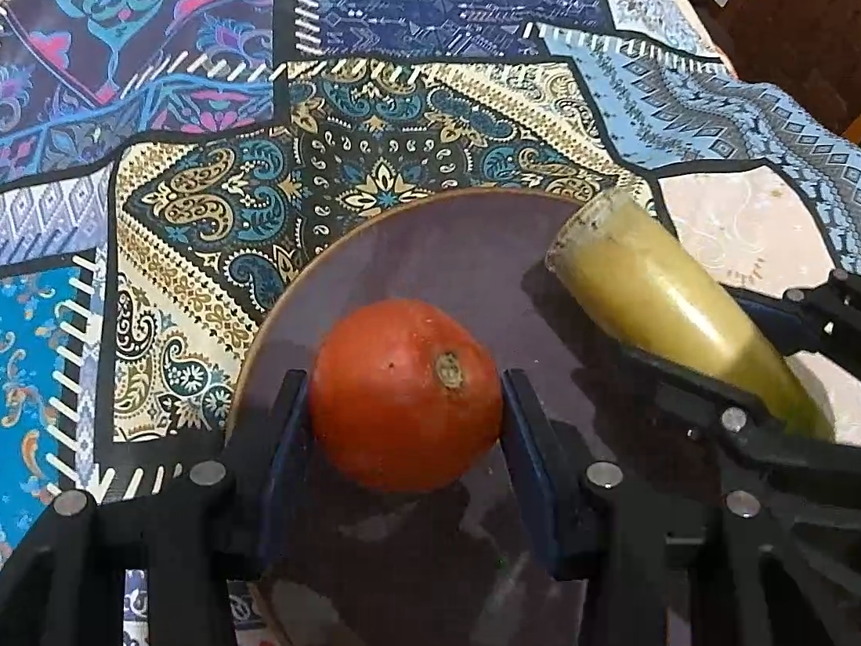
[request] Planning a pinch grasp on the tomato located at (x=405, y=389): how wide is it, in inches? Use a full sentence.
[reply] The physical width of the tomato located at (x=405, y=389) comes out to 1.7 in.
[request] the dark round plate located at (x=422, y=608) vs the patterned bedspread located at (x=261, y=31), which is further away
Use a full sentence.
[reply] Of the dark round plate located at (x=422, y=608) and the patterned bedspread located at (x=261, y=31), the more remote from the camera is the patterned bedspread.
